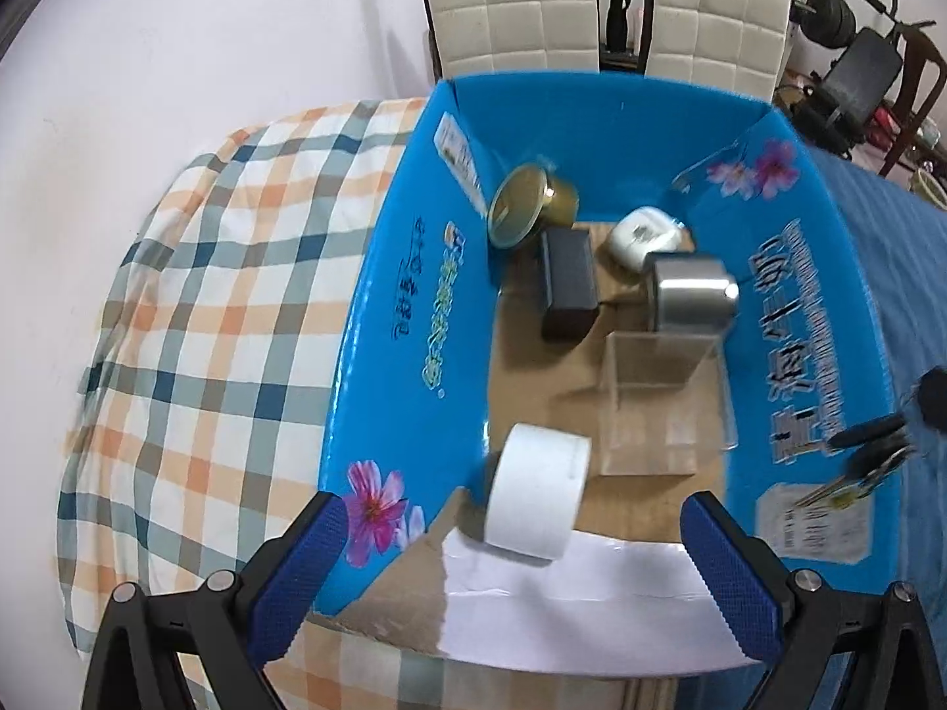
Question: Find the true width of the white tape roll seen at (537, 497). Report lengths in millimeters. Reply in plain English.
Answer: The breadth of the white tape roll seen at (537, 497) is about 41 mm.

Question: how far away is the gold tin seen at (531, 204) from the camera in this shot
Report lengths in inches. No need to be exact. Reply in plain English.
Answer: The camera sees the gold tin seen at (531, 204) at a depth of 9 in.

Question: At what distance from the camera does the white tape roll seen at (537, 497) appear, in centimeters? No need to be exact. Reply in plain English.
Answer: From the viewpoint of this photo, the white tape roll seen at (537, 497) is 17 cm away.

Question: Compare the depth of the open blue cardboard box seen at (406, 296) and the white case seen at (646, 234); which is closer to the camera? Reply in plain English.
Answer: Of the two, the open blue cardboard box seen at (406, 296) and the white case seen at (646, 234), the one nearest the camera is the open blue cardboard box.

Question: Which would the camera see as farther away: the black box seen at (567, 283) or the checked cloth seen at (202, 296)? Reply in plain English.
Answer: In terms of distance to the camera, between the black box seen at (567, 283) and the checked cloth seen at (202, 296) the larger belongs to the checked cloth.

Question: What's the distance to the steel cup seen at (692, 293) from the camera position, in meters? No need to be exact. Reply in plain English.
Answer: The estimated depth of the steel cup seen at (692, 293) from the camera is 0.20 m.

